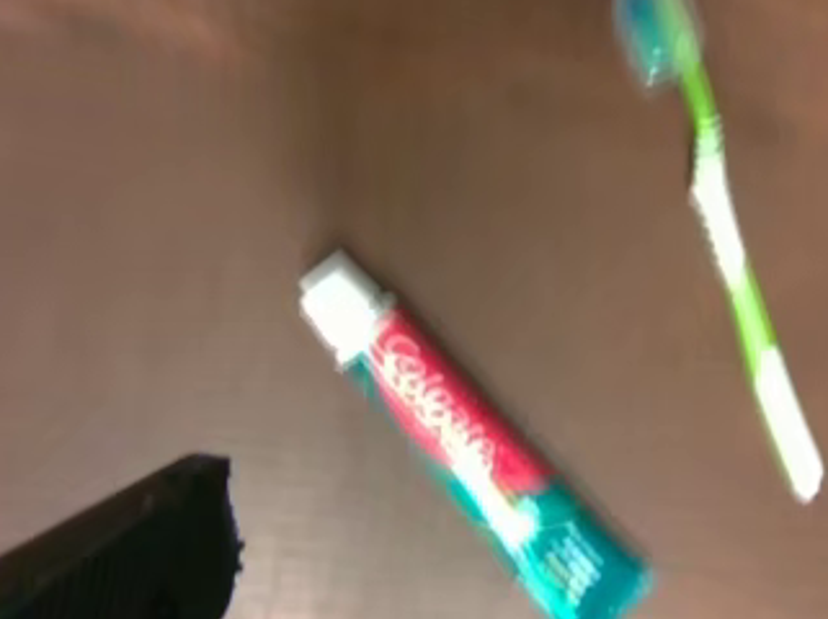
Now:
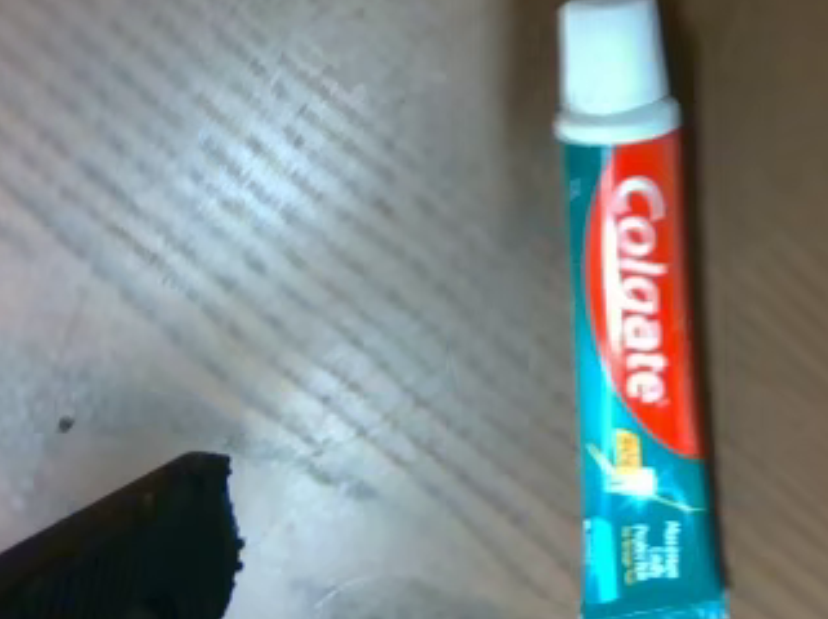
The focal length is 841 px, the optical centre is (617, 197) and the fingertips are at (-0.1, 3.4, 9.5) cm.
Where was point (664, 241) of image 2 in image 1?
[429, 361]
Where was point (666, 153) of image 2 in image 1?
[397, 318]
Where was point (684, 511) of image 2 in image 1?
[566, 525]
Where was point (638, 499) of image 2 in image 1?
[532, 536]
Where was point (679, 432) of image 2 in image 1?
[520, 471]
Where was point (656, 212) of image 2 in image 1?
[414, 348]
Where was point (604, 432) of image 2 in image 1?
[479, 502]
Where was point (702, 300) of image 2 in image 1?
[482, 381]
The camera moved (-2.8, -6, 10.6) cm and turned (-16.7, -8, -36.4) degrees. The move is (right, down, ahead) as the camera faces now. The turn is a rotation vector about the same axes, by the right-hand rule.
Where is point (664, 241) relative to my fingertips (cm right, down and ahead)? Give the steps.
In image 1: (429, 361)
Lens distortion: small
Corrected for the turn = (429, 361) rotated by (16.7, 8, 36.4) degrees = (558, 24)
Parallax in y = 24 − 241 = -217 px
Pixels from centre = 24 − 197 = -173 px
Depth = (focal length × move down − pixels from centre × move ahead) / parallax = (841 × (-6) − (-173) × 10.6) / (-217) = (-5046 − (-1833.8)) / (-217) = -3212.2 / (-217) = 14.8 cm
Right of the camera = (x − centre x) × depth / focal length = (664 − 617) × 14.8 / 841 = 0.8 cm
Down from the camera = (y − centre y) × depth / focal length = (241 − 197) × 14.8 / 841 = 0.8 cm
From the fingertips = (right, down, depth) − fingertips = (0.8, 0.8, 14.8) − (-0.1, 3.4, 9.5) = (0.9, -2.6, 5.3) cm
If I closed now, would that point be between the fingertips? no
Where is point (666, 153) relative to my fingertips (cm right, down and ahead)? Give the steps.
In image 1: (397, 318)
Lens distortion: small
Corrected for the turn = (397, 318) rotated by (16.7, 8, 36.4) degrees = (556, -31)
Parallax in y = -31 − 153 = -184 px
Pixels from centre = -31 − 197 = -228 px
Depth = (focal length × move down − pixels from centre × move ahead) / parallax = (841 × (-6) − (-228) × 10.6) / (-184) = (-5046 − (-2416.8)) / (-184) = -2629.2 / (-184) = 14.3 cm
Right of the camera = (x − centre x) × depth / focal length = (666 − 617) × 14.3 / 841 = 0.8 cm
Down from the camera = (y − centre y) × depth / focal length = (153 − 197) × 14.3 / 841 = -0.7 cm
From the fingertips = (right, down, depth) − fingertips = (0.8, -0.7, 14.3) − (-0.1, 3.4, 9.5) = (0.9, -4.1, 4.8) cm
If I closed now, would that point be between the fingertips? no
